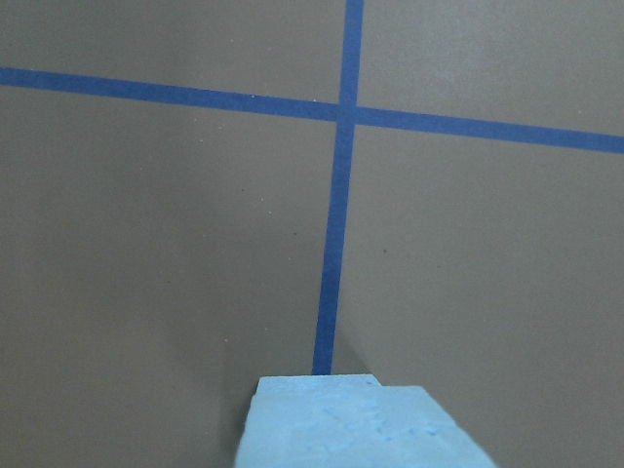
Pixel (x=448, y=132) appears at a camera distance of 247 millimeters.
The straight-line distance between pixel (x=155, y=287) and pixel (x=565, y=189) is 227 millimeters.
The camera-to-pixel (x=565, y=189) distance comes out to 248 millimeters.
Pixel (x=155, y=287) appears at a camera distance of 236 millimeters.
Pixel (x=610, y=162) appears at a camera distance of 250 millimeters.
